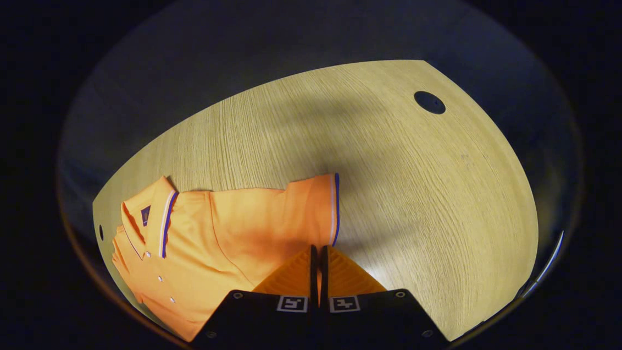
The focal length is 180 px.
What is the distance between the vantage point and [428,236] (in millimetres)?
129

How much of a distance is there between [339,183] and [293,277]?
0.332 ft

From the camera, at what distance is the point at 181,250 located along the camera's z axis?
0.144 meters

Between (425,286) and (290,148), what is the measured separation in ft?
0.691

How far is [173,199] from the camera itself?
166mm

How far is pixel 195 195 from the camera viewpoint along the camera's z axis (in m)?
0.172

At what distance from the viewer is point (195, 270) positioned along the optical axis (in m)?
0.136

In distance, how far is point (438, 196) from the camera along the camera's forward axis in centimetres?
14.3

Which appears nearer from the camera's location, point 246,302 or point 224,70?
point 246,302

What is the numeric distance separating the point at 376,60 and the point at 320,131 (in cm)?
22.0

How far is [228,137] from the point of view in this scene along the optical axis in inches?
7.90

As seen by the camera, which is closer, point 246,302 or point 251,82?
point 246,302

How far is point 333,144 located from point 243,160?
100mm

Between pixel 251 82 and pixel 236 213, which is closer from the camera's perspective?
pixel 236 213

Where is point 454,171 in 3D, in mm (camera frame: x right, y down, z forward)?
(160, -4, 150)

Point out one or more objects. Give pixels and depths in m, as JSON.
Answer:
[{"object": "pale wooden tabletop", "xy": [403, 193], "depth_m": 0.150}, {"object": "orange short-sleeved polo shirt", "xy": [227, 237], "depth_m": 0.152}]

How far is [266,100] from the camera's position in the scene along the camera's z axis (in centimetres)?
21.9

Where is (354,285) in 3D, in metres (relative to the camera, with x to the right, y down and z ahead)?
(0.025, 0.074, 0.083)
